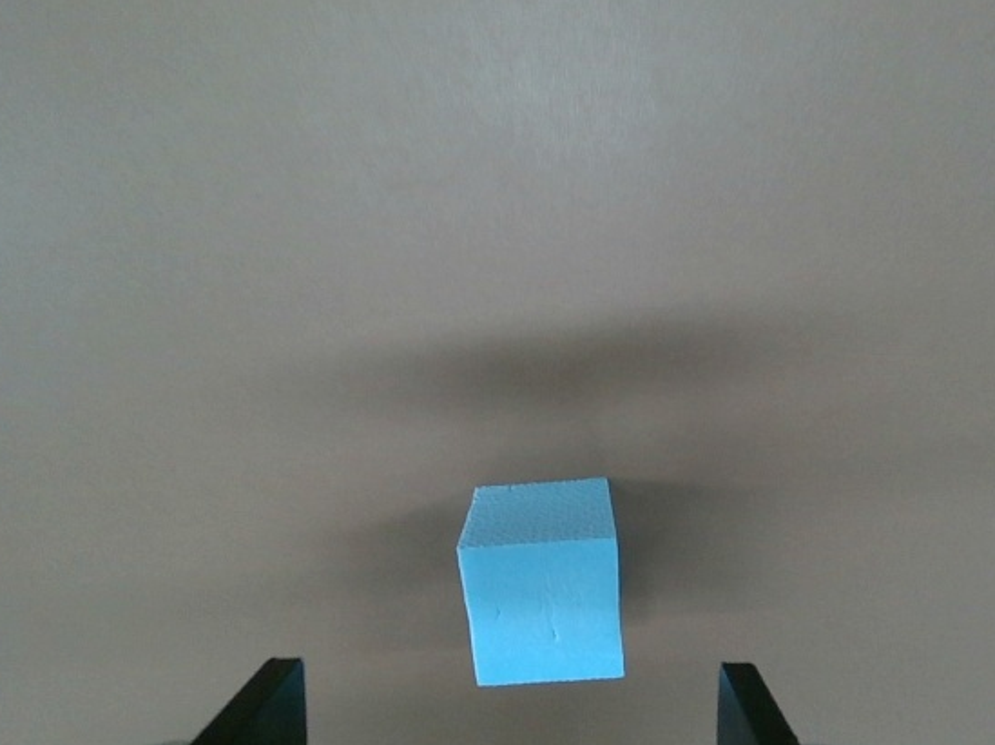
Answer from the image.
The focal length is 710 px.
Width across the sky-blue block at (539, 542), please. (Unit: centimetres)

5.5

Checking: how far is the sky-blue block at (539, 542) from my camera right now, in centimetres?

25.3

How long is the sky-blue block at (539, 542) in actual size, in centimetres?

8.0

